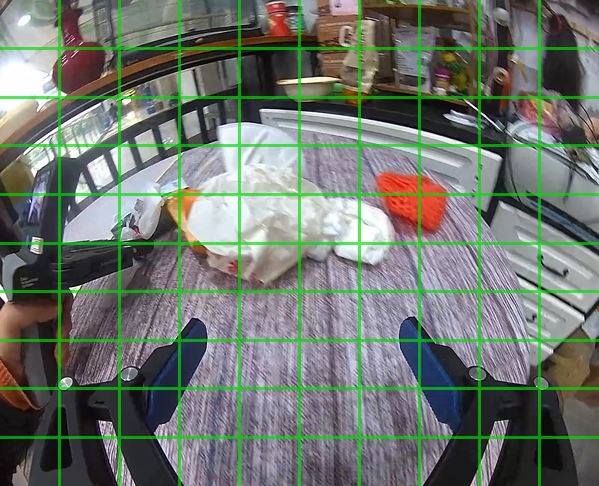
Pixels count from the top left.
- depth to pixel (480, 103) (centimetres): 57.5
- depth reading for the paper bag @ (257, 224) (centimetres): 18.5
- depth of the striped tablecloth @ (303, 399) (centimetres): 15.0
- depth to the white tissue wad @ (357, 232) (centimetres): 24.1
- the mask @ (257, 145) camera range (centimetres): 26.1
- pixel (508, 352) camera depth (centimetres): 14.3
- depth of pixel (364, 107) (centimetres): 59.8
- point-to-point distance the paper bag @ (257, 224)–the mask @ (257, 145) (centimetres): 12.0
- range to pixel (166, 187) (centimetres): 31.0
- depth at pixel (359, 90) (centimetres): 59.7
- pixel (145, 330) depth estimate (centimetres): 20.1
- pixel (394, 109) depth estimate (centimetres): 56.7
